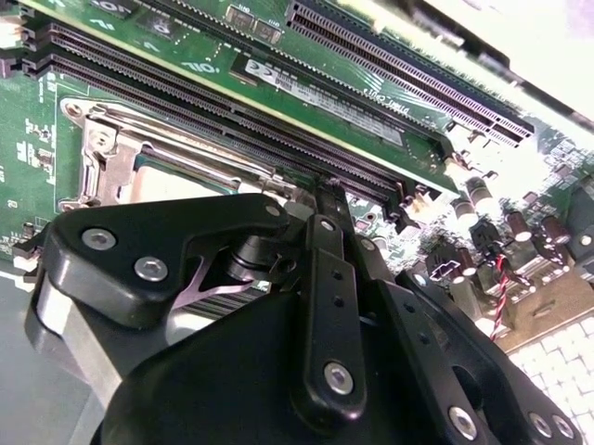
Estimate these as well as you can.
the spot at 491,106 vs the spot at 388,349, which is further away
The spot at 491,106 lies farther out.
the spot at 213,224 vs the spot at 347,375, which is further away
The spot at 213,224 lies farther out.
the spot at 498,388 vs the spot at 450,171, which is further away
The spot at 450,171 lies farther out.
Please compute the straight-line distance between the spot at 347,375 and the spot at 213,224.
Estimated: 5.0 centimetres.
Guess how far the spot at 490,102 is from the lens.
The depth is 11.8 centimetres.
